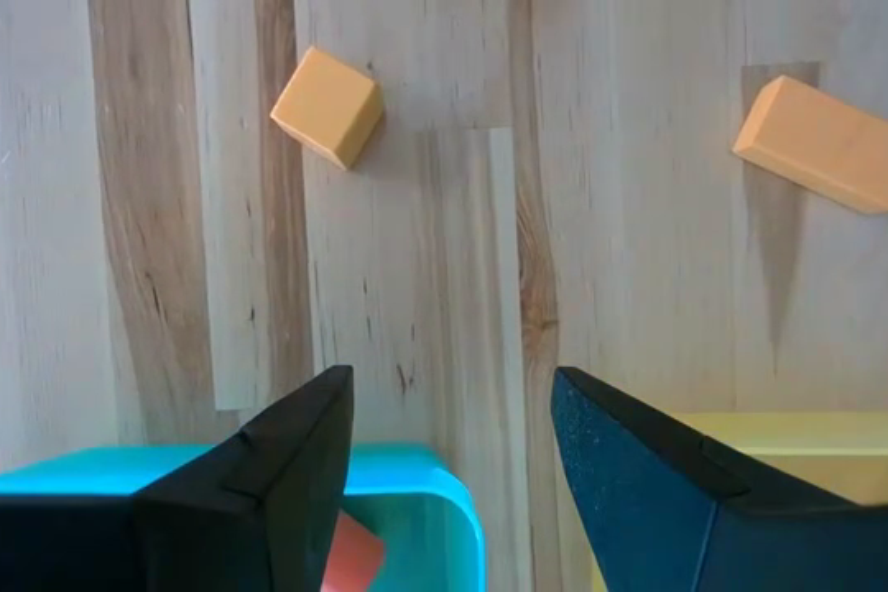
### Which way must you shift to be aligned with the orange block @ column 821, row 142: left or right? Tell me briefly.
Measured against the claw, the orange block @ column 821, row 142 lies right.

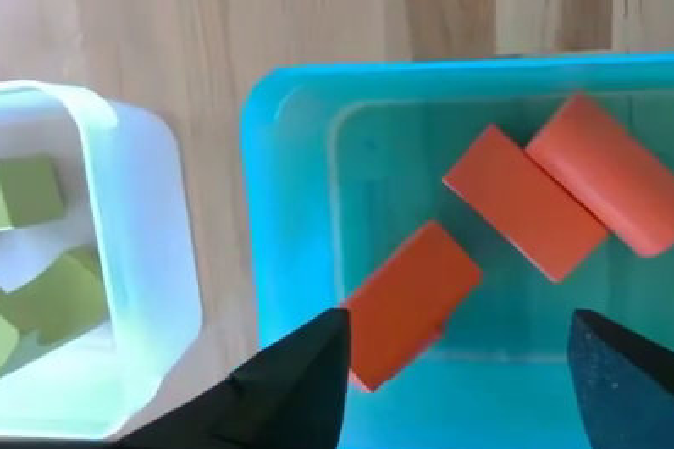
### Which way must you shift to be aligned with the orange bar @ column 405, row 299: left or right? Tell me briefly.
Measured against the claw, the orange bar @ column 405, row 299 lies left.

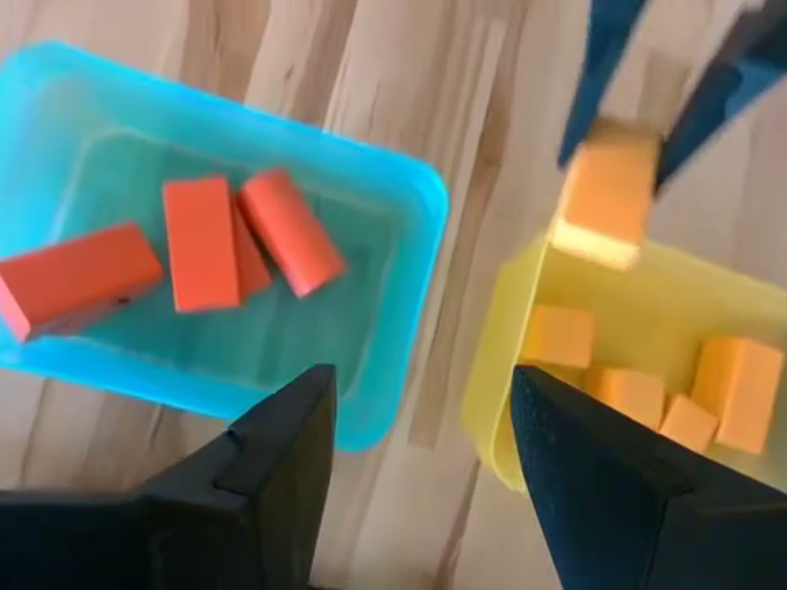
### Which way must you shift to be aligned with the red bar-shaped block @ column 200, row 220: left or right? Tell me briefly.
Measured against the claw, the red bar-shaped block @ column 200, row 220 lies left.

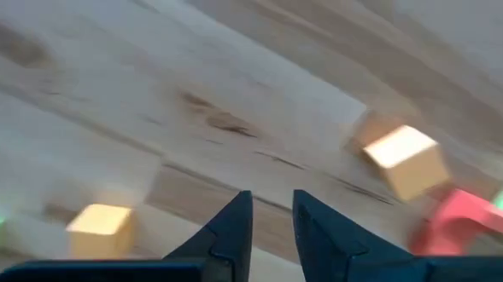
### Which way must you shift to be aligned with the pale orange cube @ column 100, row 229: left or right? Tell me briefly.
Measured against the claw, the pale orange cube @ column 100, row 229 lies left.

